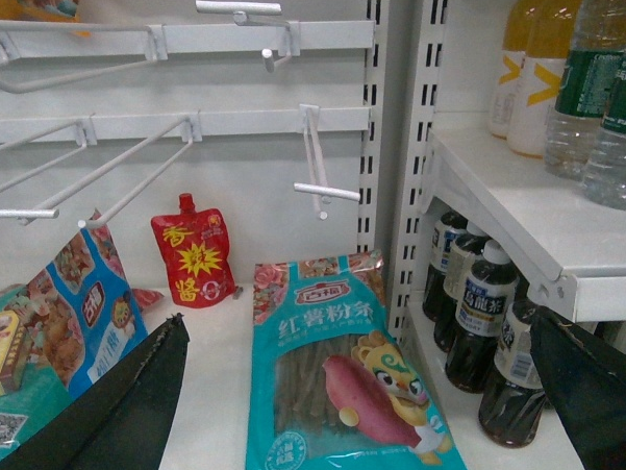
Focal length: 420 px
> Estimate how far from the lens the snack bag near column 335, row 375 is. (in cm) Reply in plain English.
About 44.1 cm from the camera.
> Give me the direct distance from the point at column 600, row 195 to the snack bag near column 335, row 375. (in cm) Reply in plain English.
Roughly 30.2 cm.
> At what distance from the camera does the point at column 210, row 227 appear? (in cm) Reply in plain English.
57.8 cm or so.
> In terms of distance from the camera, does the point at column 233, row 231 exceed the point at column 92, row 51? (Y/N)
Y
